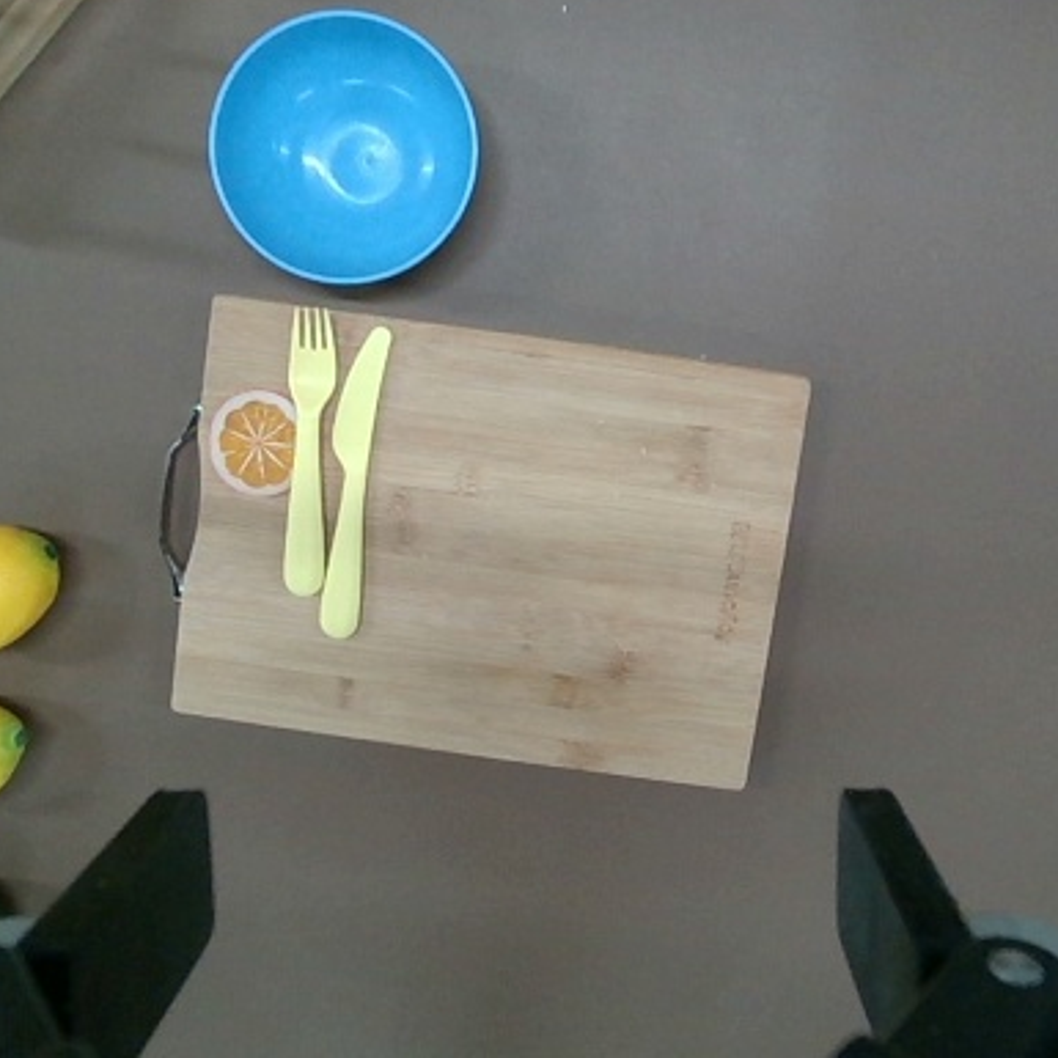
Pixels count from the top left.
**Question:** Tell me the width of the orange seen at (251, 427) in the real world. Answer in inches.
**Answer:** 1.8 inches.

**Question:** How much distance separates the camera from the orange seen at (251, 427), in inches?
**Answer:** 23.0 inches.

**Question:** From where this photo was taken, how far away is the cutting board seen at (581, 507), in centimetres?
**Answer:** 59.1 centimetres.

